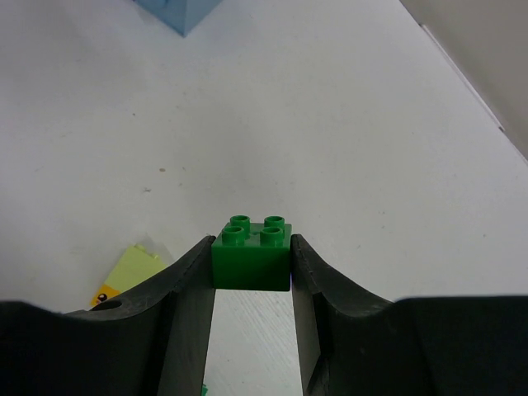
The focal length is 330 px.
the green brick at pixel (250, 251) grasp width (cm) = 3
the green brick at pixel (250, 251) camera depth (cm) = 13
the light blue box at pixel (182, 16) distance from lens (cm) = 37
